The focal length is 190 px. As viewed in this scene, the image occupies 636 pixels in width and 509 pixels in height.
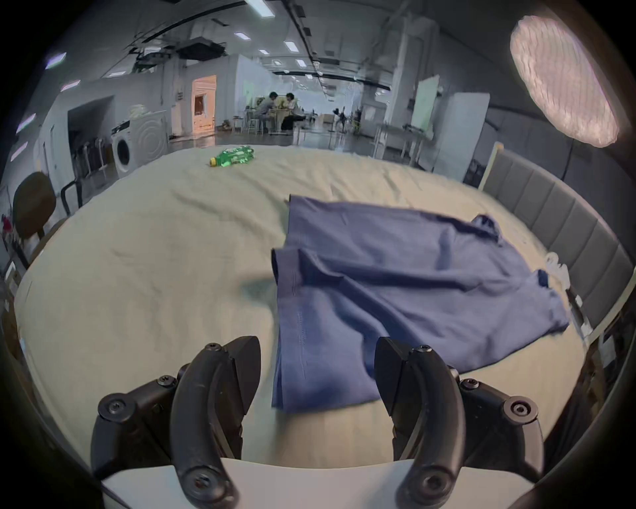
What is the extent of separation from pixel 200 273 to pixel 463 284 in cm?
33.1

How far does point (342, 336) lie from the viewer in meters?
0.15

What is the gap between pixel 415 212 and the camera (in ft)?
1.20

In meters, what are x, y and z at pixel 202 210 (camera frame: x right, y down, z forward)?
(-0.204, -0.078, 0.287)

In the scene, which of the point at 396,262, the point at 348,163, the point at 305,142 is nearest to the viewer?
the point at 396,262

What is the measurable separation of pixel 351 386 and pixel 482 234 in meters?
0.46

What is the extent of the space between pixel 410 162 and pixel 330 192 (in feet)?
12.59

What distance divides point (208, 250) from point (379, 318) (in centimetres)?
21.6

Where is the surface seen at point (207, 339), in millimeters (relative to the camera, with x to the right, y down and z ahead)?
(-96, 73, 136)

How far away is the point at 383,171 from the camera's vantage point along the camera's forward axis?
0.64 m

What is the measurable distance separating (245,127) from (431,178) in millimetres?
5794

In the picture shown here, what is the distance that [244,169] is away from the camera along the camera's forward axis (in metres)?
0.47

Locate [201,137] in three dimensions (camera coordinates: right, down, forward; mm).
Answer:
(-3482, -3515, 4214)

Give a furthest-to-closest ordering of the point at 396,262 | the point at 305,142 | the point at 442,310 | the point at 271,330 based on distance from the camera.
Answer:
1. the point at 305,142
2. the point at 396,262
3. the point at 442,310
4. the point at 271,330

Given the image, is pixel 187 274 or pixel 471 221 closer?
pixel 187 274

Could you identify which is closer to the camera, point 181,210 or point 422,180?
point 181,210

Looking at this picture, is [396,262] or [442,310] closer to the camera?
[442,310]

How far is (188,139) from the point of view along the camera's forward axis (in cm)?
416.8

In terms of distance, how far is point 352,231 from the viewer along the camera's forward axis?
0.925ft

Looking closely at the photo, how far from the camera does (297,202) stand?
31.8 cm

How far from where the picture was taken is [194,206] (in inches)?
11.68

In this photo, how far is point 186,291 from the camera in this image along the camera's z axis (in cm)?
16.7

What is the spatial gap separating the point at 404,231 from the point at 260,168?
1.390 feet
